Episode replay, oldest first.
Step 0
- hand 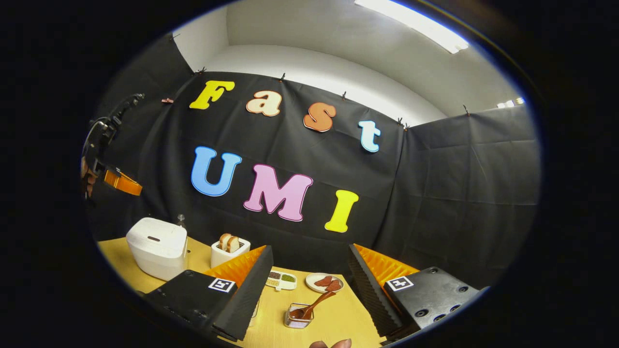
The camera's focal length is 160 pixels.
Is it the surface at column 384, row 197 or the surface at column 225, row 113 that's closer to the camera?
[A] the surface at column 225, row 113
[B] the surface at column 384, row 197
[A] the surface at column 225, row 113
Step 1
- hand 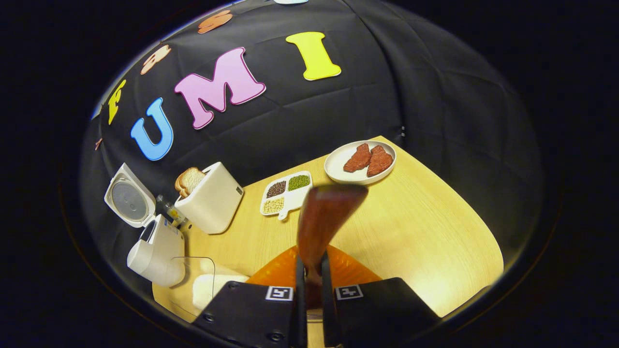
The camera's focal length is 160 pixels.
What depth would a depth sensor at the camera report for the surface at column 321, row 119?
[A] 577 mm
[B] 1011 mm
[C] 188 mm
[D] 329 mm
[A] 577 mm
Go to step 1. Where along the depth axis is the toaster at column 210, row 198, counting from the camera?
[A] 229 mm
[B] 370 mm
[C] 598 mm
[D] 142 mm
[B] 370 mm
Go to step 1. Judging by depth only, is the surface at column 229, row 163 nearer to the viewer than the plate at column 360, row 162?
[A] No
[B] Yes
[A] No
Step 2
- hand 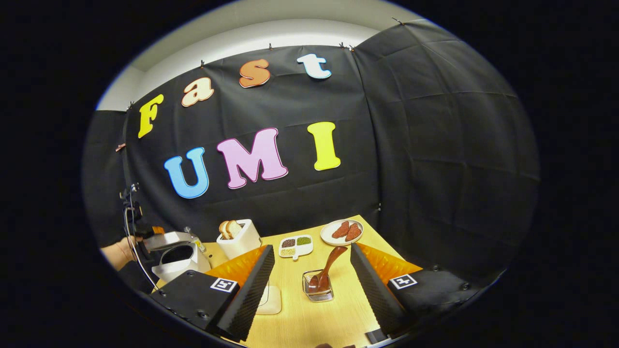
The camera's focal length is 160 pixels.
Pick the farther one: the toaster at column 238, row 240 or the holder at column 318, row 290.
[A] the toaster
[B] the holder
[A] the toaster
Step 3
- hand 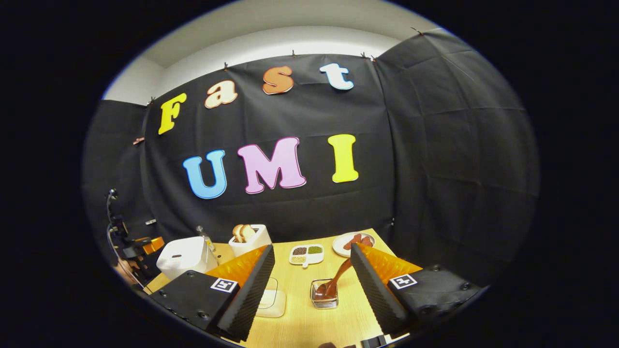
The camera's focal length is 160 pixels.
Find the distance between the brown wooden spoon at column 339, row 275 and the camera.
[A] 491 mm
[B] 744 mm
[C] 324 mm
[C] 324 mm
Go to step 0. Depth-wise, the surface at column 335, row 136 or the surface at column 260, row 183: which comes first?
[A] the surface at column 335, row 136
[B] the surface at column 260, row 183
[B] the surface at column 260, row 183
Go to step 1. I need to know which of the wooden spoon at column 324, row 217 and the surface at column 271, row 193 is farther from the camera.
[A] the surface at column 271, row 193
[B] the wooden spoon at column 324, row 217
[A] the surface at column 271, row 193
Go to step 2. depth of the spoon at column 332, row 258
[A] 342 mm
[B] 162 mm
[A] 342 mm
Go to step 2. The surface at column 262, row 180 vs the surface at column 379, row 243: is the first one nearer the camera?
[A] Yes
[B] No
[B] No
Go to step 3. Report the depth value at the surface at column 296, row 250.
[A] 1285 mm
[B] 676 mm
[B] 676 mm
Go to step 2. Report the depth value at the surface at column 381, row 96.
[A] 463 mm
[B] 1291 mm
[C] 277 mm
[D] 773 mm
[D] 773 mm
